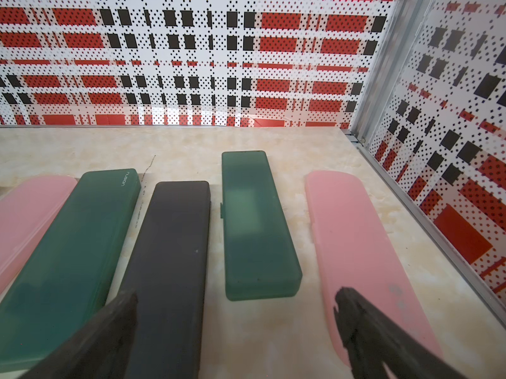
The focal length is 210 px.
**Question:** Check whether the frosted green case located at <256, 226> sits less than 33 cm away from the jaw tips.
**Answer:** Yes

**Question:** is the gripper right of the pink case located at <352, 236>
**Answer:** No

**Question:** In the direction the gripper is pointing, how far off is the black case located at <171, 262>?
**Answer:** Approx. 8.6 cm

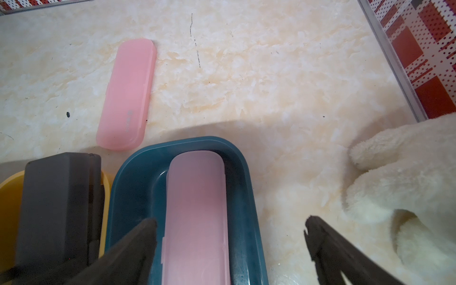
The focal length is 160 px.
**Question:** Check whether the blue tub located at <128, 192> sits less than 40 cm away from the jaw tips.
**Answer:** Yes

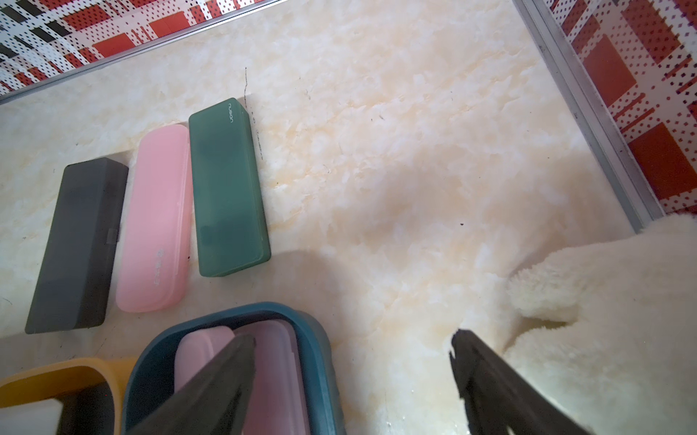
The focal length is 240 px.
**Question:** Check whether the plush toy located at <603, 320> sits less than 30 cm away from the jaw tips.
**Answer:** Yes

